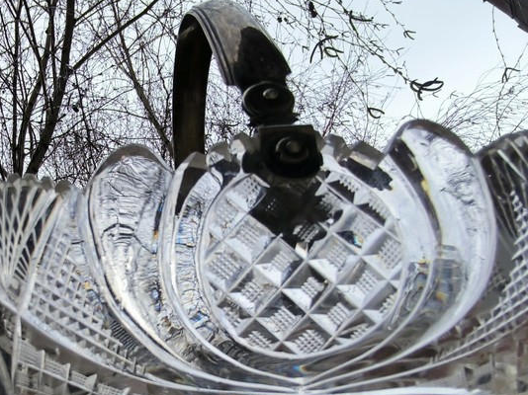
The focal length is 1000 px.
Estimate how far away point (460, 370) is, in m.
0.297
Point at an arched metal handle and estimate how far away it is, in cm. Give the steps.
Pixel: (235, 69)
Edges: (202, 150), (241, 8)
Apparent span = √((241 - 202)² + (150 - 8)²) = 147 px
Actual span ≈ 4.6 cm
Depth = focal length · actual span / apparent span = 1000 · 4.6 / 147 = 31.3 cm
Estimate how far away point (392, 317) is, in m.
0.298
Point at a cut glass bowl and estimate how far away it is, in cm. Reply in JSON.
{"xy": [265, 309], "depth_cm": 29.9}
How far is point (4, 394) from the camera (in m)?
0.309
